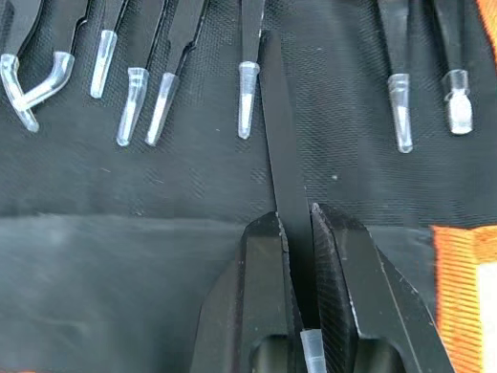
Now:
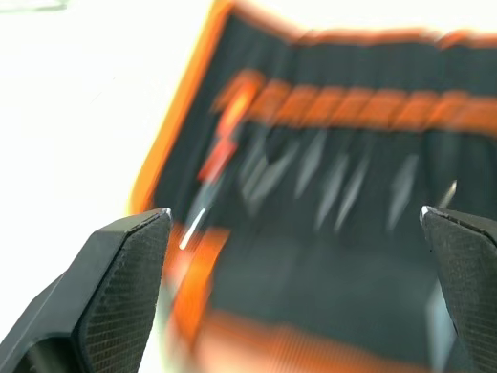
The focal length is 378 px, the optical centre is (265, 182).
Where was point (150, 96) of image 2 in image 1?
out of view
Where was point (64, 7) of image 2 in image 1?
out of view
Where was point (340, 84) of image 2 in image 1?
out of view
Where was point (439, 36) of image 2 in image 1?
out of view
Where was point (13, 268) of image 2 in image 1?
out of view
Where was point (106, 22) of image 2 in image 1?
out of view
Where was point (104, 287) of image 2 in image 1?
on the gripper
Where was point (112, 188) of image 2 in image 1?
out of view
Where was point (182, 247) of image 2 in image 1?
out of view
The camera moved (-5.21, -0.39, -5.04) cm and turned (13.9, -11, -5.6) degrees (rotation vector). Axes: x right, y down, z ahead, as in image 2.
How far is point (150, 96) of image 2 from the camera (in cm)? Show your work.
Match in image 1: out of view, so can't triangulate
Estimated depth ≈ 22.8 cm
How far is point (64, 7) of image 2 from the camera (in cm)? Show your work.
Match in image 1: out of view, so can't triangulate
Estimated depth ≈ 30.4 cm
